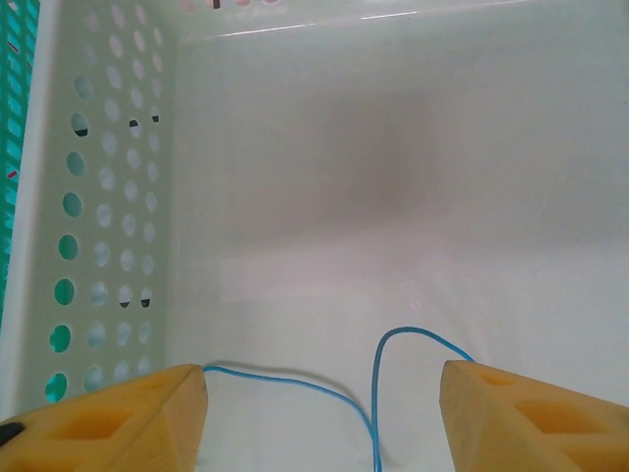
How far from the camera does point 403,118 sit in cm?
19.4

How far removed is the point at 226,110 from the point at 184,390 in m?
0.161

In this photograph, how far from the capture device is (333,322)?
0.587 ft

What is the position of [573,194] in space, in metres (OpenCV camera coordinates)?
(0.120, -0.021, 0.178)

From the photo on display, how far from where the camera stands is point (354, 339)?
0.177 m

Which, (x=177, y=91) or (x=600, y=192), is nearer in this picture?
(x=600, y=192)

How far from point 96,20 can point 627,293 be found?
24.7 cm

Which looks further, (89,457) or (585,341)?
(585,341)

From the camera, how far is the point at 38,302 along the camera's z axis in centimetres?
11.5

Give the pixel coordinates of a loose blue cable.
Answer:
(372, 394)

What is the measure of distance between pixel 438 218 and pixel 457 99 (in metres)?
0.062

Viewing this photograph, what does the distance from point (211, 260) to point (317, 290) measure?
0.178ft

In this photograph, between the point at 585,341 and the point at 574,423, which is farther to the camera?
the point at 585,341

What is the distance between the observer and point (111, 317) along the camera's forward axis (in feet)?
0.484

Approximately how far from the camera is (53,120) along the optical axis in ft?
0.412

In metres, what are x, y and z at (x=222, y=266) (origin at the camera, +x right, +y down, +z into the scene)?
(-0.045, 0.013, 0.189)

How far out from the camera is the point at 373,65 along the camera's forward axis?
0.201 m

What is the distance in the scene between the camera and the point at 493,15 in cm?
19.9
